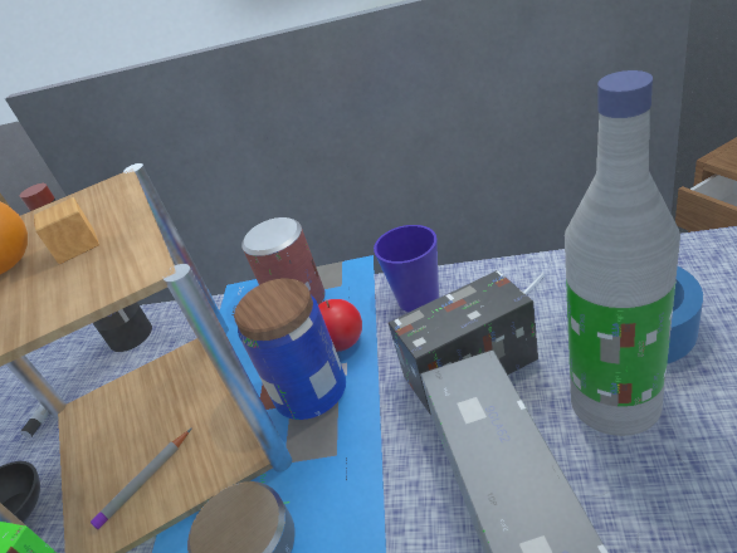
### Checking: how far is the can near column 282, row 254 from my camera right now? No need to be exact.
66 centimeters

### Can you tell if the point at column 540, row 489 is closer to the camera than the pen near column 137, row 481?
Yes

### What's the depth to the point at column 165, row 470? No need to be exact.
58 centimeters

